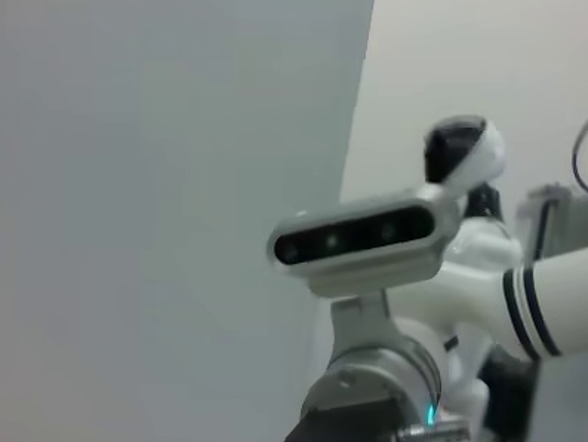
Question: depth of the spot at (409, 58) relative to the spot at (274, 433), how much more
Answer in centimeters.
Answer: 152.9

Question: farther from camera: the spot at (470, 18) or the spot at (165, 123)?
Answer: spot at (470, 18)

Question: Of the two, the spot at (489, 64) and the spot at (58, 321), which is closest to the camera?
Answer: spot at (58, 321)

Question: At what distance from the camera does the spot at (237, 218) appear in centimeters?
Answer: 85.4

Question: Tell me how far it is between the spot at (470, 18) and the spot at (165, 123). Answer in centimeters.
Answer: 166.3

